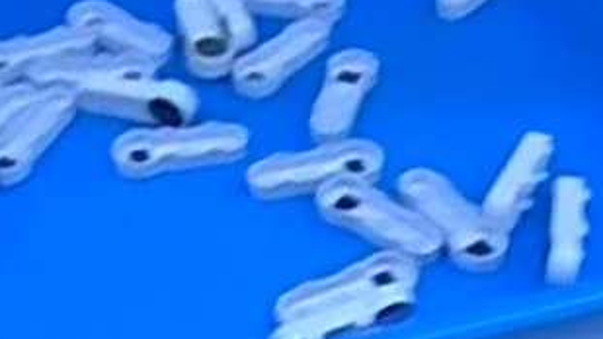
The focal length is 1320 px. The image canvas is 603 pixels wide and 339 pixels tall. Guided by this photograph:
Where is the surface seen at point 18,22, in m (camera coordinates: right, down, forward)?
(-0.123, -0.064, 0.572)

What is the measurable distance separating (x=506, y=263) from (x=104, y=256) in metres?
0.148

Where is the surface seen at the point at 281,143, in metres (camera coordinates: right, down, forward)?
(-0.008, -0.010, 0.519)

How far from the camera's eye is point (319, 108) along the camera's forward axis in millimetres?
534

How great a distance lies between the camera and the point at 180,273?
19.13 inches

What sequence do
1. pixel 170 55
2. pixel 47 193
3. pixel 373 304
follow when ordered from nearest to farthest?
pixel 373 304 → pixel 47 193 → pixel 170 55

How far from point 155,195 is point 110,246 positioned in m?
0.028

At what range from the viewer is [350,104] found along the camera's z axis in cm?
54.1

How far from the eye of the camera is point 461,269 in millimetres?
479

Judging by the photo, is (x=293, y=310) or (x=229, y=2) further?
(x=229, y=2)

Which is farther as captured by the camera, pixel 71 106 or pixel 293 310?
pixel 71 106

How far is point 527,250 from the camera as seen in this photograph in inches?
18.94

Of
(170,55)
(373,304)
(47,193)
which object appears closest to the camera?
(373,304)

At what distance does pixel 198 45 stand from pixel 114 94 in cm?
4.3

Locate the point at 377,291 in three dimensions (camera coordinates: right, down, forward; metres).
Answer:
(0.027, 0.043, 0.461)

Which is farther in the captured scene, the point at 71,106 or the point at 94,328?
the point at 71,106

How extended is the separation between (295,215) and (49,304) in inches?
3.84

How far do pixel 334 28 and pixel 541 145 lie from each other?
116mm

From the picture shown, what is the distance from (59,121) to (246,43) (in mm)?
87

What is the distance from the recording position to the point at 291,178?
20.01 inches

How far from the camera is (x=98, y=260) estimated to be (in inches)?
19.37

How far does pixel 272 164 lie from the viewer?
1.680ft

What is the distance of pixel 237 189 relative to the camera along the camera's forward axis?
0.507 m
